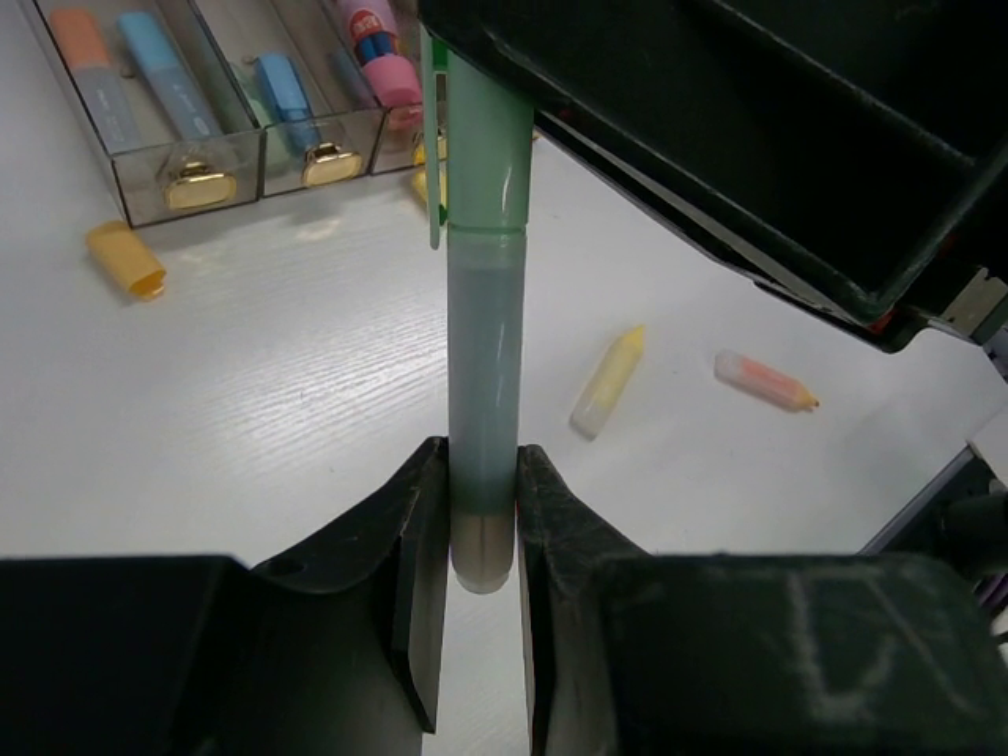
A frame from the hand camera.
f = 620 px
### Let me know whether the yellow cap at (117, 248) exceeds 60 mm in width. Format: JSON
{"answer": false}

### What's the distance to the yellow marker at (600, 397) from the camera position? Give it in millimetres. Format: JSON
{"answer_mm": 436}

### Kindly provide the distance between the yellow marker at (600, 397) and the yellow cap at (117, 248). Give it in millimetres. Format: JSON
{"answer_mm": 308}

